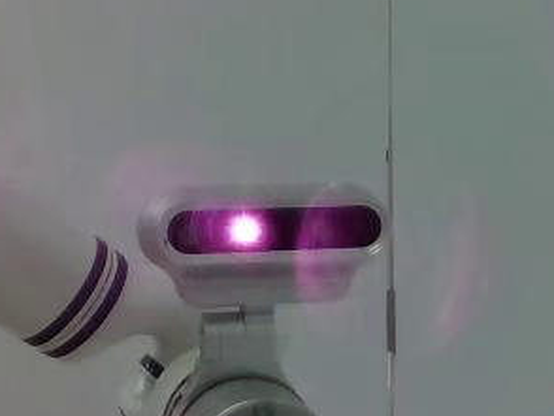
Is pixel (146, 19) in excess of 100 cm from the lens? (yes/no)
no
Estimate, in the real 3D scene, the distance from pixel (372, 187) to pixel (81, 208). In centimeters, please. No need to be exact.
18
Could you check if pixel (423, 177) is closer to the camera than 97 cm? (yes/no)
yes
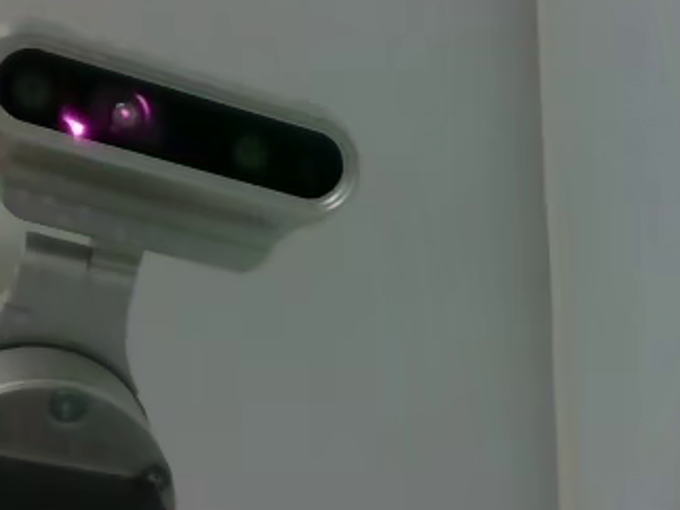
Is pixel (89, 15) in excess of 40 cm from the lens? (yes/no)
yes
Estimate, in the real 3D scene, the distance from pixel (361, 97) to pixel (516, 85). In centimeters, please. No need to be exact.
11
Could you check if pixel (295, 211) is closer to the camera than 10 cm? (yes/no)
no
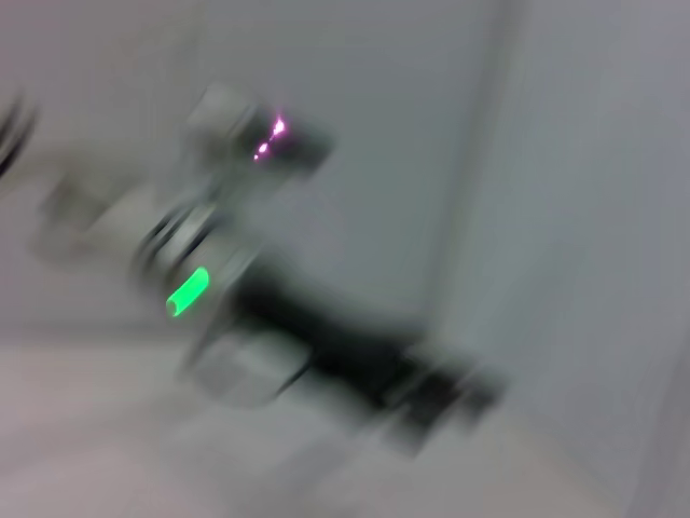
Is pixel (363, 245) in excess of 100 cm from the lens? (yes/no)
no
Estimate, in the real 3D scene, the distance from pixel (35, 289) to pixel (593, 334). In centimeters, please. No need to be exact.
56
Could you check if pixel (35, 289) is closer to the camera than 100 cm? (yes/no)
yes
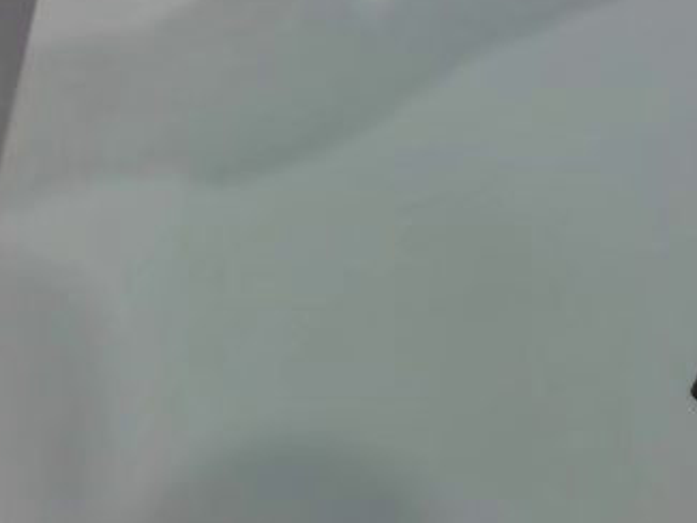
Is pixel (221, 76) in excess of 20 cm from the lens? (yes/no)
yes
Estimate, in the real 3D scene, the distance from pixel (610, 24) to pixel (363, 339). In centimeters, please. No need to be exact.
13
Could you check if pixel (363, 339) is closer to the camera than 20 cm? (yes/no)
no
